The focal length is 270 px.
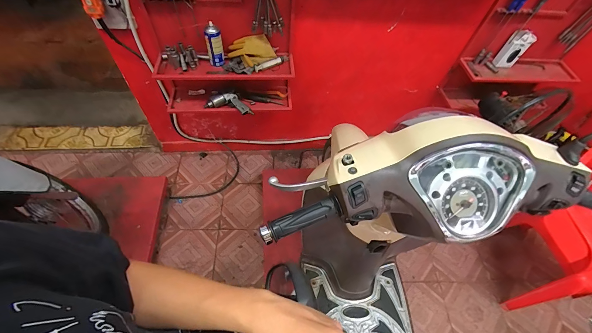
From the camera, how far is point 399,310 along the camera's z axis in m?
0.982

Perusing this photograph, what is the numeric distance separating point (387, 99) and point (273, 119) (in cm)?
65.7

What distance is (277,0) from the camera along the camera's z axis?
1.003 m

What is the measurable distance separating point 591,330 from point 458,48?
1.522m

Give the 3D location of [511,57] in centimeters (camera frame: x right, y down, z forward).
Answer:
(102.1, -52.0, 129.5)

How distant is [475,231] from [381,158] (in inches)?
7.36

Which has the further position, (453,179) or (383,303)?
(383,303)

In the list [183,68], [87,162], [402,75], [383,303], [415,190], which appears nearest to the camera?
[415,190]

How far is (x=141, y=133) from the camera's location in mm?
1785

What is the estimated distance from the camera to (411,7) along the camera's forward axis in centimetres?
110.3

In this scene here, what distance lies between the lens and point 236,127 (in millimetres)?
1607

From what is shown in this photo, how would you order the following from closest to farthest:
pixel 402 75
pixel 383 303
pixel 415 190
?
pixel 415 190 < pixel 383 303 < pixel 402 75

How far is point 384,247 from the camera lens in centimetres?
77.8

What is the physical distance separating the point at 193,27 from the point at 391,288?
1229mm

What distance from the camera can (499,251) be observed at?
159.3cm

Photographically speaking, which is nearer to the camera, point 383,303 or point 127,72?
point 383,303

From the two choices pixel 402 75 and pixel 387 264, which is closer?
pixel 387 264

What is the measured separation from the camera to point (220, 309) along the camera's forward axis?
331 millimetres

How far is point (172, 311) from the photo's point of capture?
0.345m

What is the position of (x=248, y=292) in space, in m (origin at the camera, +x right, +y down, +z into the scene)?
(-0.060, 0.162, 0.349)

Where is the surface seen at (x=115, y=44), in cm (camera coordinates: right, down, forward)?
(-72.6, -49.1, 110.0)

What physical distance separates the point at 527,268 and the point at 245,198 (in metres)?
1.587

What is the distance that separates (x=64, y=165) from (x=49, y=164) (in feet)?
0.234
